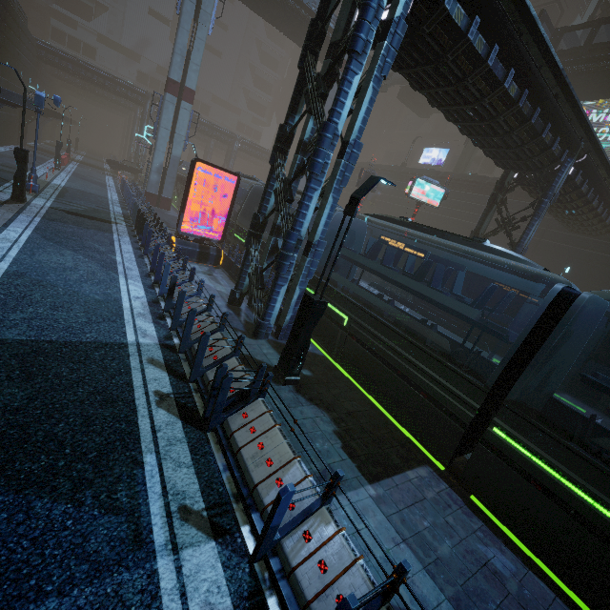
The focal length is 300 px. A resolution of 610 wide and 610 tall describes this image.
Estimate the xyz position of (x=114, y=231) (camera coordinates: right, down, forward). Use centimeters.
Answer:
(-1004, -390, 1611)

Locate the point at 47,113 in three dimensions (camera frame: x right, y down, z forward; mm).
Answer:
(-29718, -22028, 35156)

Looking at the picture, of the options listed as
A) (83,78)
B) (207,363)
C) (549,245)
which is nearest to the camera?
(207,363)

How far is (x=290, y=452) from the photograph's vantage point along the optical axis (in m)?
5.00

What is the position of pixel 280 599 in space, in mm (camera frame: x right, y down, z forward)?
(-292, 3531, 3662)

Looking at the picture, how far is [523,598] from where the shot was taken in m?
4.86

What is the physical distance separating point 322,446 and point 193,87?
29.7m

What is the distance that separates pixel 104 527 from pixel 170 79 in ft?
98.9

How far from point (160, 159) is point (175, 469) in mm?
28102

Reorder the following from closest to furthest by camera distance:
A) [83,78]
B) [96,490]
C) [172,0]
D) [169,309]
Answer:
[96,490] < [169,309] < [83,78] < [172,0]

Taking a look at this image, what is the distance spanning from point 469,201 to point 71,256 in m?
34.8

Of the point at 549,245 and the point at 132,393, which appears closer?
the point at 132,393

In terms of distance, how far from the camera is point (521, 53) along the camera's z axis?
10281mm

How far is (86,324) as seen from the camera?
7570mm

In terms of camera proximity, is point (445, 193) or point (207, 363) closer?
point (207, 363)

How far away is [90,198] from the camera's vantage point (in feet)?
70.5

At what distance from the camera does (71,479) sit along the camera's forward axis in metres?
4.16

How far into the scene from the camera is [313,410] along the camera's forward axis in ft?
24.7

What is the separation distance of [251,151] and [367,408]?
57.2 metres

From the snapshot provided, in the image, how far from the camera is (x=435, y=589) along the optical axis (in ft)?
14.8

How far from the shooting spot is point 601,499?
5094mm

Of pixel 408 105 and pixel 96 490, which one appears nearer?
pixel 96 490

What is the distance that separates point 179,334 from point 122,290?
330 centimetres
